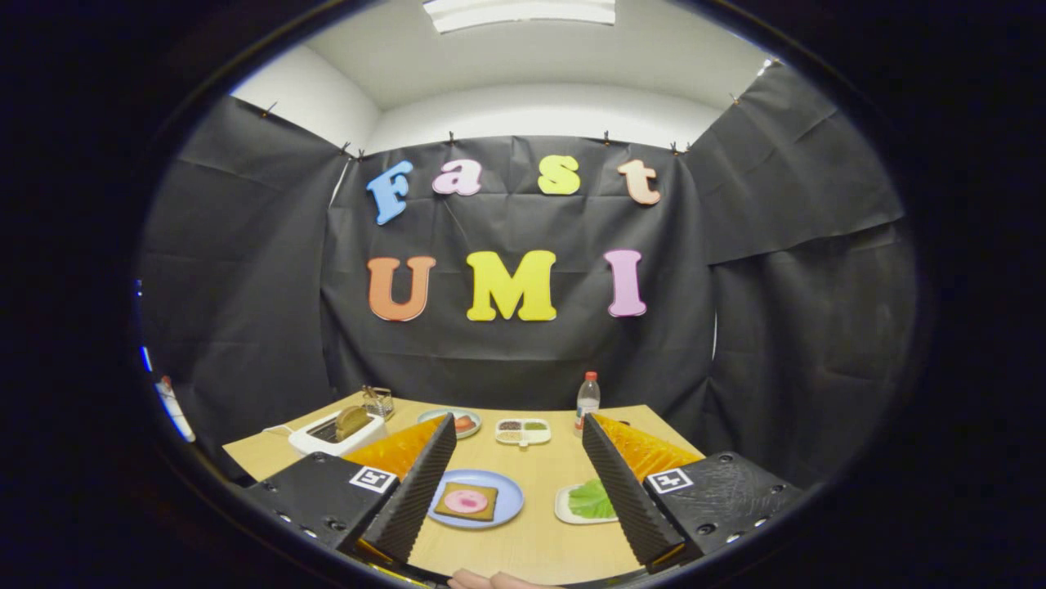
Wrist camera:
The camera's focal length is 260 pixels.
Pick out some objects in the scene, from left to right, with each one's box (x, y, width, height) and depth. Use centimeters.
bread slice: [336, 407, 35, 36]; 34.4 cm
metal rack: [362, 385, 33, 35]; 66.8 cm
blue letter: [366, 160, 47, 65]; 103.6 cm
orange letter: [368, 256, 68, 65]; 99.3 cm
yellow letter: [466, 250, 91, 71]; 102.8 cm
white plate: [494, 418, 58, 29]; 63.8 cm
yellow letter: [538, 155, 43, 40]; 104.6 cm
plastic bottle: [574, 371, 26, 65]; 64.8 cm
orange letter: [617, 160, 43, 45]; 104.0 cm

